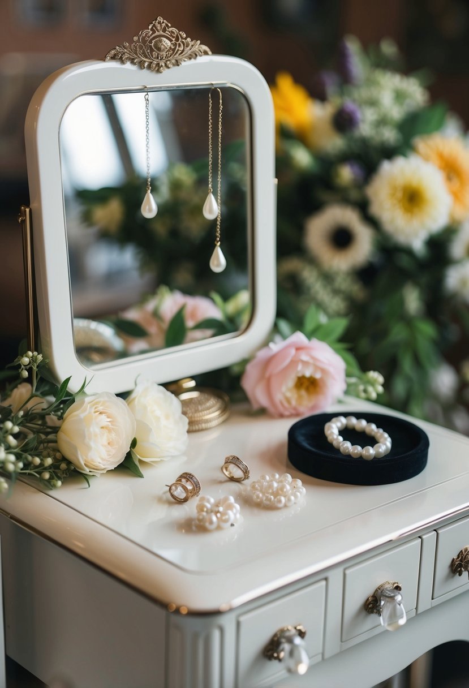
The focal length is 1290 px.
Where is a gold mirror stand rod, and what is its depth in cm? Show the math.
Location: (29, 273)
Endpoints: (25, 206), (31, 350)
Apparent size = sqrt((31 - 25)^2 + (350 - 206)^2) = 144 px
Real size: about 11.6 cm
Distance from the camera = focal length * real size / apparent size = 1290 * 11.6 / 144 = 103.9 cm
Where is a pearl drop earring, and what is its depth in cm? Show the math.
Location: (210, 200)
Endpoints: (213, 89), (216, 271)
Apparent size = sqrt((216 - 213)^2 + (271 - 89)^2) = 182 px
Real size: about 16.0 cm
Distance from the camera = focal length * real size / apparent size = 1290 * 16.0 / 182 = 113.4 cm
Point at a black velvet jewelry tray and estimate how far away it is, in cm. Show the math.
Location: (348, 467)
Endpoints: (288, 448), (427, 453)
Apparent size = sqrt((427 - 288)^2 + (453 - 448)^2) = 139 px
Real size: about 11.3 cm
Distance from the camera = focal length * real size / apparent size = 1290 * 11.3 / 139 = 104.9 cm
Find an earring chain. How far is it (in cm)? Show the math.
Location: (219, 172)
Endpoints: (218, 245), (219, 89)
Apparent size = sqrt((219 - 218)^2 + (245 - 89)^2) = 156 px
Real size: about 13.9 cm
Distance from the camera = focal length * real size / apparent size = 1290 * 13.9 / 156 = 114.9 cm
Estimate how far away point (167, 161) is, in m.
1.266
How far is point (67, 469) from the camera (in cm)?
102.5
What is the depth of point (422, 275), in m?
1.465
